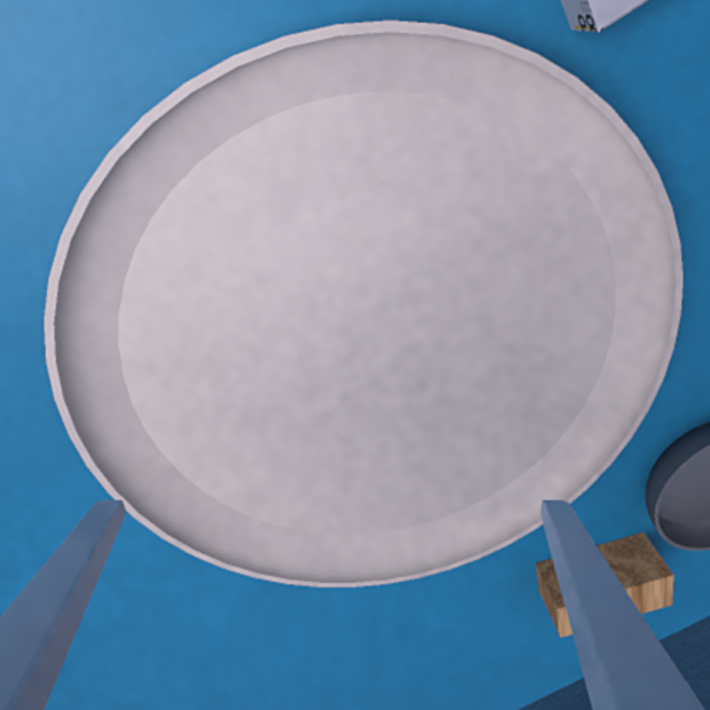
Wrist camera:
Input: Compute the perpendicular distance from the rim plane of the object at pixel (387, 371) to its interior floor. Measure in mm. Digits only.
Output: 13
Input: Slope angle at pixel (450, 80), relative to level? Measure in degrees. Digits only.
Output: 25
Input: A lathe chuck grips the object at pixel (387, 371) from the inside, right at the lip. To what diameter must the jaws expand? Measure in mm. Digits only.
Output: 235
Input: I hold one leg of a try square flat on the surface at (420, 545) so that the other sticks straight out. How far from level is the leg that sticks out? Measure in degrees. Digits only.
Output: 61
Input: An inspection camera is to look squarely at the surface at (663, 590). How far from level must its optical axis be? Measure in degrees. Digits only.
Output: 90
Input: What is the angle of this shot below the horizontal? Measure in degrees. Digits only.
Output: 59
